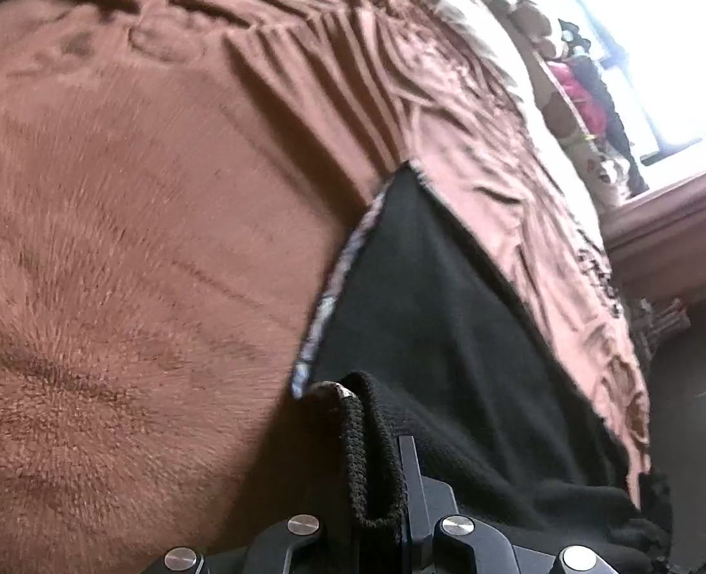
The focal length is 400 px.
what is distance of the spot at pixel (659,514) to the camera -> approx. 21.2 in
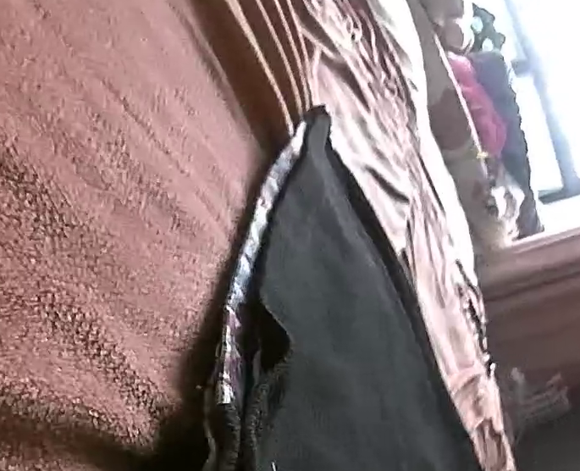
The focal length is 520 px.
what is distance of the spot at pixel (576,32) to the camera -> approx. 84.6 in
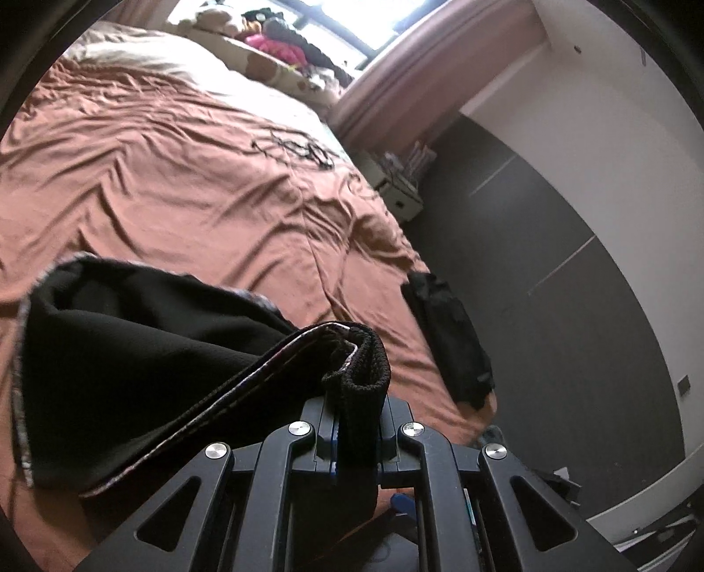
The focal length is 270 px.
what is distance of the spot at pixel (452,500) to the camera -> approx. 1.9 in
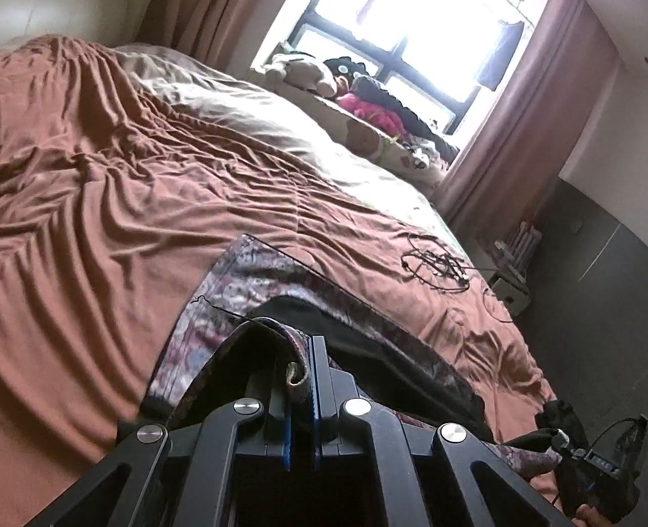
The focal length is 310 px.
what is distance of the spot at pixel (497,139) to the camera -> approx. 53.0 in
